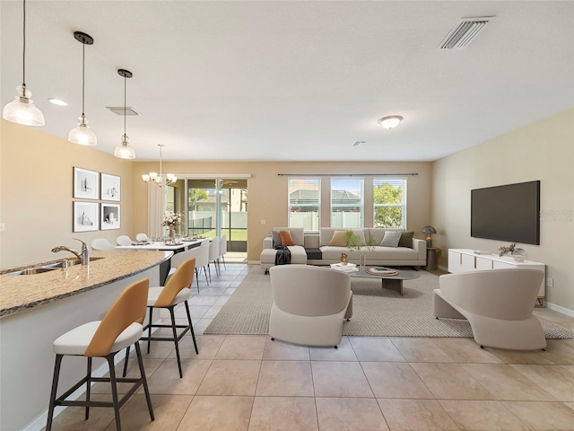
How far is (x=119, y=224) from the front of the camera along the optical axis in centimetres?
639

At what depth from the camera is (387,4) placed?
170cm

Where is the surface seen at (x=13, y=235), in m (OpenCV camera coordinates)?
(-4.22, 0.31, 3.89)

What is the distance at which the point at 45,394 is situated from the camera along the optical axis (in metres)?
1.56

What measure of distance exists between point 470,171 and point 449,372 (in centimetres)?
444

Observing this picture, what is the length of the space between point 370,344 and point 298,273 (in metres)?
1.11

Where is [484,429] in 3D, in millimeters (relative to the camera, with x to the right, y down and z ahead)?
(1239, 1340, 1584)

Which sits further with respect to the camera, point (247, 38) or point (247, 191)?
point (247, 191)

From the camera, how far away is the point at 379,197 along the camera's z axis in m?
6.88

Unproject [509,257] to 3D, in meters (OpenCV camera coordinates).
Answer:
(3.57, 0.67, 4.05)

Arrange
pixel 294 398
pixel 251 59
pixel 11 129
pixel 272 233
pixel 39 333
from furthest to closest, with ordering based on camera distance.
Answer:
pixel 272 233 → pixel 11 129 → pixel 251 59 → pixel 294 398 → pixel 39 333

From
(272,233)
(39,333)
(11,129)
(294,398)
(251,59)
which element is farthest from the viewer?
(272,233)

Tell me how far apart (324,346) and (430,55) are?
9.27 feet

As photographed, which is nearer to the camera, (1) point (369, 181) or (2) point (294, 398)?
(2) point (294, 398)

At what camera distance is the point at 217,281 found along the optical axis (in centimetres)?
505

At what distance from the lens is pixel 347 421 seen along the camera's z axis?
1.64 meters

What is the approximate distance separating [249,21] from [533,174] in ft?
14.8

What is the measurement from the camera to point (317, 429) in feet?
5.20

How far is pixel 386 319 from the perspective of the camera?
3203 millimetres

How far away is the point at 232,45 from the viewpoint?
6.88ft

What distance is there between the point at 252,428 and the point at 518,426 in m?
1.69

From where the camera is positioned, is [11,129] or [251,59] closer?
[251,59]

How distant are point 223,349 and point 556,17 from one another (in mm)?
3802
